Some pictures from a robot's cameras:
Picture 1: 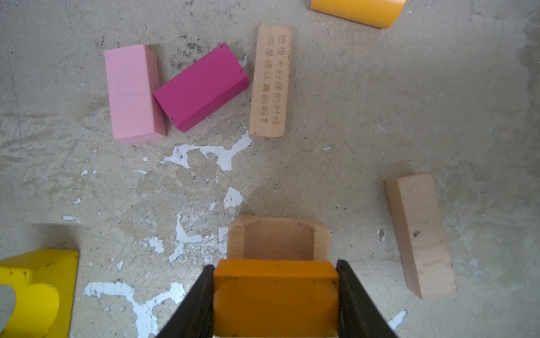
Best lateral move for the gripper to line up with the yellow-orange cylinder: right.
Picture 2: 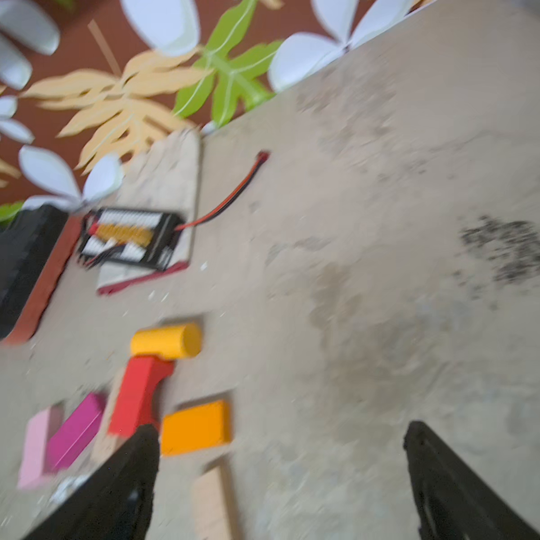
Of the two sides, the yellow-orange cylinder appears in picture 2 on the left.
